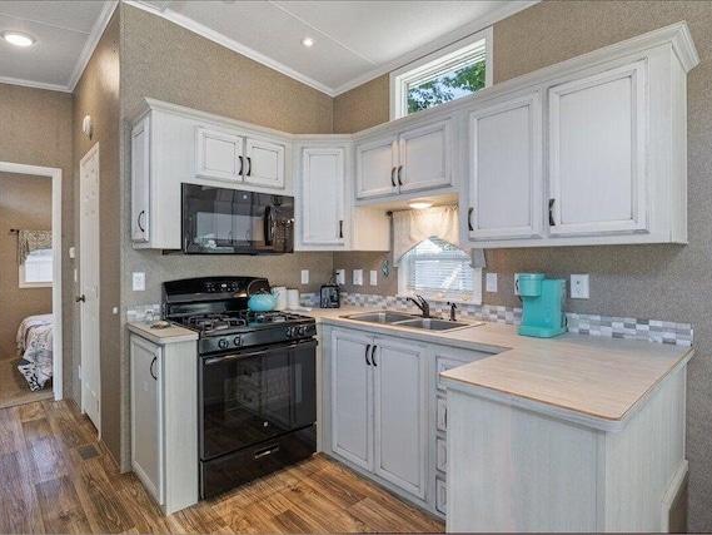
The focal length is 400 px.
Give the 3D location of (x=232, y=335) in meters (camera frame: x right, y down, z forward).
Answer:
(-0.70, 0.38, 2.22)

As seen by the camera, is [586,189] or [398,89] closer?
[586,189]

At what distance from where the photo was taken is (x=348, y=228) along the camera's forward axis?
294 cm

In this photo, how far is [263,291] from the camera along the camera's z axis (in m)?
3.01

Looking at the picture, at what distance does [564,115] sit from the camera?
1843 millimetres

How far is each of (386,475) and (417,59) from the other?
2871 mm

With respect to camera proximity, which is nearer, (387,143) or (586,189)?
(586,189)

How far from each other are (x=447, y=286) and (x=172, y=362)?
1818mm

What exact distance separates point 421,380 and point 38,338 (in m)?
4.12

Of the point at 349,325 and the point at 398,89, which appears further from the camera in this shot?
the point at 398,89

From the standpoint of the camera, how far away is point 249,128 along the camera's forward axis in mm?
2683

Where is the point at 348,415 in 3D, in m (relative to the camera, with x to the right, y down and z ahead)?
(-0.05, 0.95, 2.54)

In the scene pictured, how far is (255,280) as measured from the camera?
3.00 metres

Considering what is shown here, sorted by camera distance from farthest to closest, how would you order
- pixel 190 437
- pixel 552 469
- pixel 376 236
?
pixel 376 236 > pixel 190 437 > pixel 552 469

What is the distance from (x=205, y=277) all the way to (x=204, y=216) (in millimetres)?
510

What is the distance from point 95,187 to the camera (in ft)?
9.84

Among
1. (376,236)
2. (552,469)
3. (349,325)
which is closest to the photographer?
(552,469)

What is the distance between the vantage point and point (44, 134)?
3.63m

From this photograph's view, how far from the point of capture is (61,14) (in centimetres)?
260

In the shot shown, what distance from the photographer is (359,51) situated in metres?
3.03

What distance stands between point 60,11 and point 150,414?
265cm

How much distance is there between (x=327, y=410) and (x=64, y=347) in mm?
2828

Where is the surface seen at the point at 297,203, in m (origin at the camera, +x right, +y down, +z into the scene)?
(-0.45, -0.48, 2.98)
